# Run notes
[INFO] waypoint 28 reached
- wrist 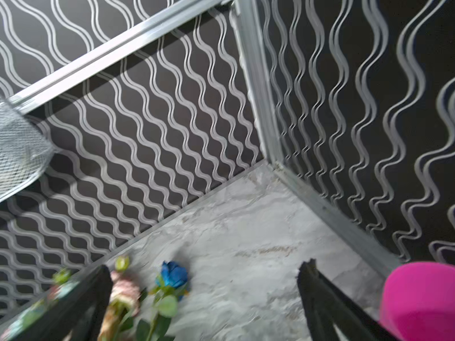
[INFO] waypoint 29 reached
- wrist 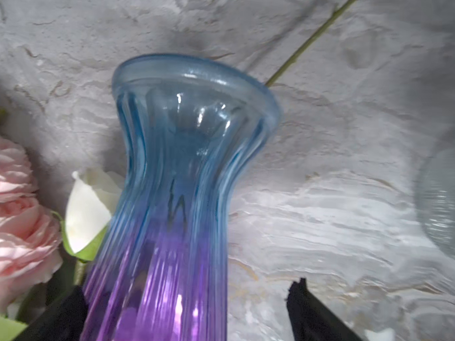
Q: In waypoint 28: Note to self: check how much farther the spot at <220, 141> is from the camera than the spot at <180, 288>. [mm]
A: Depth difference is 151 millimetres.
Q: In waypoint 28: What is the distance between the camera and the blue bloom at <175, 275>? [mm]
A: Approximately 372 millimetres.
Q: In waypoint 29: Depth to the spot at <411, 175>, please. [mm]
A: It's 214 millimetres away.
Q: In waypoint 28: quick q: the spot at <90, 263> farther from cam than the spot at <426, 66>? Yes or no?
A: Yes.
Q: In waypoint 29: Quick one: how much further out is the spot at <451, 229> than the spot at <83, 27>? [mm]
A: Looks like 28 millimetres.
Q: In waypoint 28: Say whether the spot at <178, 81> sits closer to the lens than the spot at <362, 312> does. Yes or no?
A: No.
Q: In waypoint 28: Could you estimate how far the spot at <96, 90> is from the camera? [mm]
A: Roughly 351 millimetres from the viewpoint.
